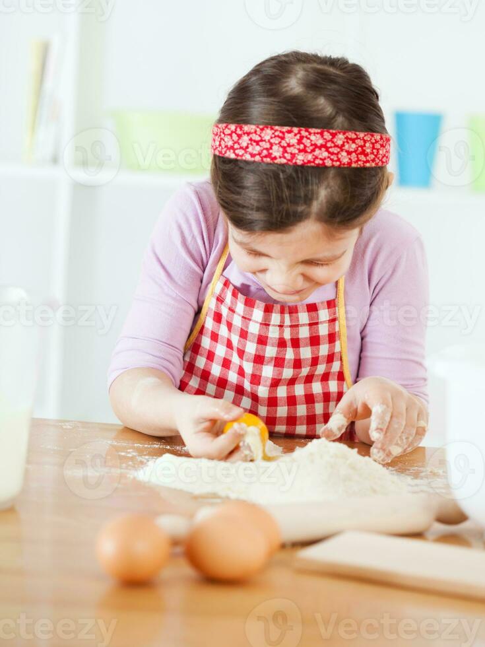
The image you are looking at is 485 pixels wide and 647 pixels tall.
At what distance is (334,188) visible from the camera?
949 millimetres

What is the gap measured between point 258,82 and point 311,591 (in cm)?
67

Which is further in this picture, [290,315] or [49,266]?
[49,266]

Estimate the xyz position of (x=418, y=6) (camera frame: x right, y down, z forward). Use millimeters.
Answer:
(477, -859, 2203)

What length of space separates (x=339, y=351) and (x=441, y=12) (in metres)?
1.39

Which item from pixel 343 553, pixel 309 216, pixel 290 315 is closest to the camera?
pixel 343 553

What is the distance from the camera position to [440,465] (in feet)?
3.15

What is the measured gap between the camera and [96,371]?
7.71ft

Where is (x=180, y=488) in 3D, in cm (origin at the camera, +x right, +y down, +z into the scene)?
(-6, 15, 76)

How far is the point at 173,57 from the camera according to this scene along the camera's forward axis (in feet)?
7.63

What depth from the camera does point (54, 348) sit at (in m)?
2.19

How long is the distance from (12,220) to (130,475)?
1732 mm

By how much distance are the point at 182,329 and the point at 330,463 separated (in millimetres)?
495

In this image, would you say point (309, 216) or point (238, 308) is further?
point (238, 308)

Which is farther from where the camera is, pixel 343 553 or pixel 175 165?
pixel 175 165

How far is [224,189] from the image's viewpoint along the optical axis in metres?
1.02

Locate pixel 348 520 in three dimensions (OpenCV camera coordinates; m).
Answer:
(0.08, 0.15, 0.62)

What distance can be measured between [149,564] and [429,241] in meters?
1.90

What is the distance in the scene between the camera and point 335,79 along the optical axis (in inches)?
38.9

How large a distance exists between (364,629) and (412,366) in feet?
2.60

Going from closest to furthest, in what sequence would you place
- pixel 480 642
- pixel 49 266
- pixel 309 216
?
pixel 480 642 → pixel 309 216 → pixel 49 266

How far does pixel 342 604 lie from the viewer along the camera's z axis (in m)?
0.50

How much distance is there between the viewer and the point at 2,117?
2.32 meters
